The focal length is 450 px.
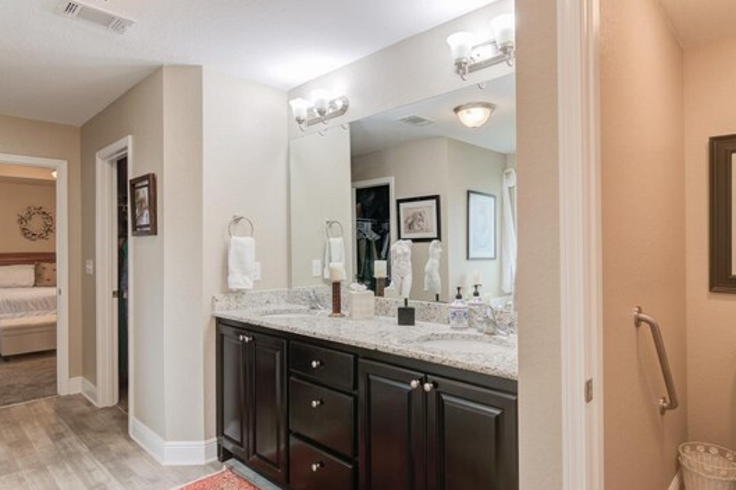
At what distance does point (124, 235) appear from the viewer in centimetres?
429

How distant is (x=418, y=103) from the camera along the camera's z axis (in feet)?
7.88

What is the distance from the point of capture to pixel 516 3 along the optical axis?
1.27 metres

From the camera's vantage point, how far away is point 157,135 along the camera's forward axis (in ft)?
9.55

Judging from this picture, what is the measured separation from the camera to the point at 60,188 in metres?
4.24

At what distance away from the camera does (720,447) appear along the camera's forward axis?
216 cm

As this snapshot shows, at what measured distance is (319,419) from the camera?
81.4 inches

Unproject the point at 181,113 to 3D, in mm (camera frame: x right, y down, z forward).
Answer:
(-1153, -816, 2876)

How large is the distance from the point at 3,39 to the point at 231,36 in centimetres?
122

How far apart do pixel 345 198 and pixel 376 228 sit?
33 centimetres

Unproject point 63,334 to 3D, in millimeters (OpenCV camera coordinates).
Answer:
(-2777, 827, 4241)

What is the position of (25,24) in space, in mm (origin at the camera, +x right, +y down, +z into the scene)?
(-1708, -1103, 2376)

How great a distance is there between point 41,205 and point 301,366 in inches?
300

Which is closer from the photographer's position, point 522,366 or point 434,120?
point 522,366

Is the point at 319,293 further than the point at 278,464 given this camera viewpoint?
Yes

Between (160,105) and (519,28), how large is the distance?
7.78 feet

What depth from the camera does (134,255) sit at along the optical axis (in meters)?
3.21

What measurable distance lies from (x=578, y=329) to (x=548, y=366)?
137 millimetres

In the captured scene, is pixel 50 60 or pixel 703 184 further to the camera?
pixel 50 60

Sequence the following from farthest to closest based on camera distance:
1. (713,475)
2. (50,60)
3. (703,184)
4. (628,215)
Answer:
1. (50,60)
2. (703,184)
3. (713,475)
4. (628,215)

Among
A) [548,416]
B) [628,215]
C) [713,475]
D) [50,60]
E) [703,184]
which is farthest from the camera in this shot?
[50,60]

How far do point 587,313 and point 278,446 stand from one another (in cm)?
179

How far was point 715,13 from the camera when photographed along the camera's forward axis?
200 cm
